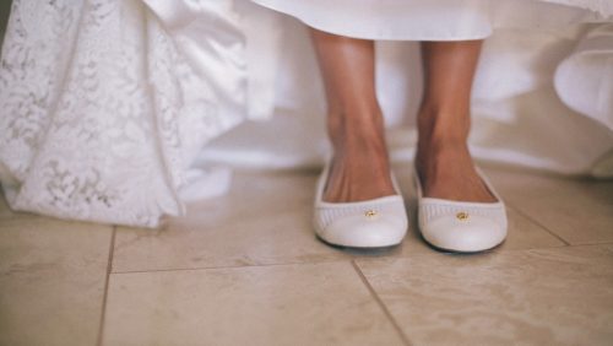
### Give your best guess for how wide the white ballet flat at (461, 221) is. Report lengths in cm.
approx. 8.7 centimetres

